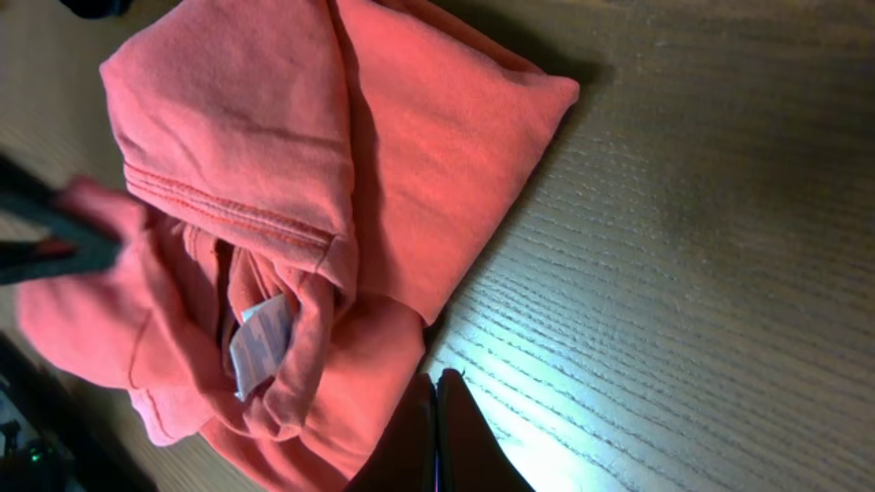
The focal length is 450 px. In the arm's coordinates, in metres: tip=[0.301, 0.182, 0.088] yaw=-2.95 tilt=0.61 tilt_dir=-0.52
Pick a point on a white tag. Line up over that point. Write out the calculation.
White tag: pixel (260, 340)
Going straight down, the gripper lands at: (548, 319)
Error right in the picture ~ -0.098 m
Error up in the picture ~ -0.007 m
Picture right, in the arm's axes = (cos(yaw), sin(yaw)) = (cos(-2.95), sin(-2.95)) = (-0.982, -0.190)
Picture up, in the arm's axes = (-sin(yaw), cos(yaw)) = (0.190, -0.982)
Move = error right * picture right + error up * picture up = -0.098 * (-0.982, -0.190) + (-0.007) * (0.190, -0.982) = (0.095, 0.025) m
New position = tip + move = (0.301, 0.182) + (0.095, 0.025) = (0.396, 0.207) m
Distance to move = sqrt(0.095**2 + 0.025**2) = 0.098 m
Lined up to begin with (within 0.02 m)? 0.098 >= 0.02, so no
